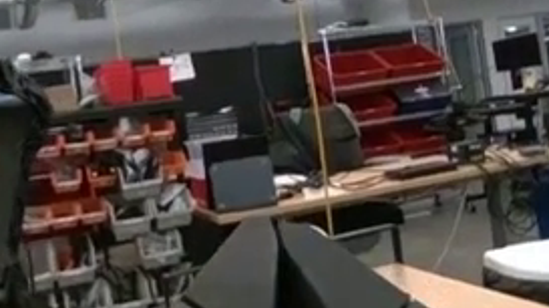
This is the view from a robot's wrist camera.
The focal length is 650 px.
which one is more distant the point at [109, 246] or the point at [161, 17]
the point at [161, 17]
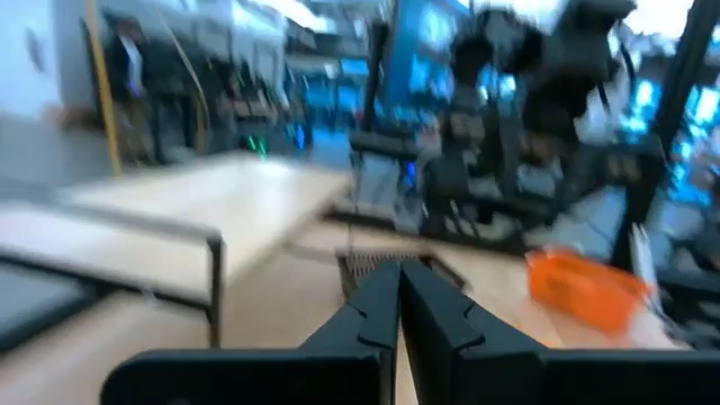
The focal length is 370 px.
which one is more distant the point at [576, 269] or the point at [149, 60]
the point at [149, 60]
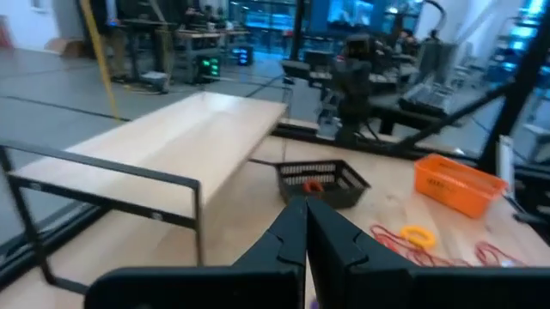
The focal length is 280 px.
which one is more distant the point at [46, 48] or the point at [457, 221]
the point at [46, 48]
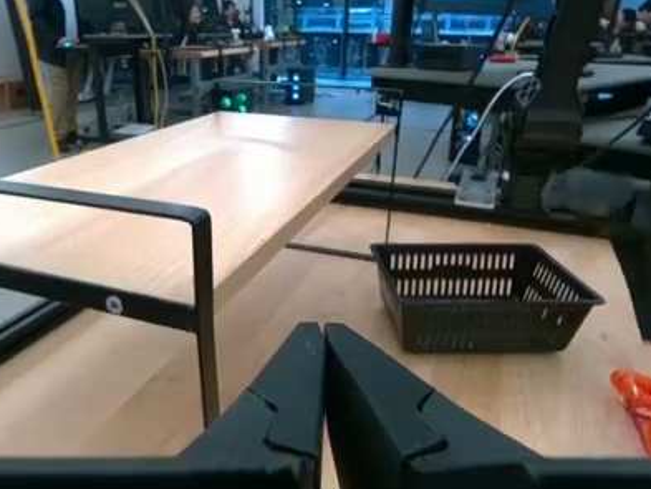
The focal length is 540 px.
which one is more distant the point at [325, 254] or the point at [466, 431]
the point at [325, 254]
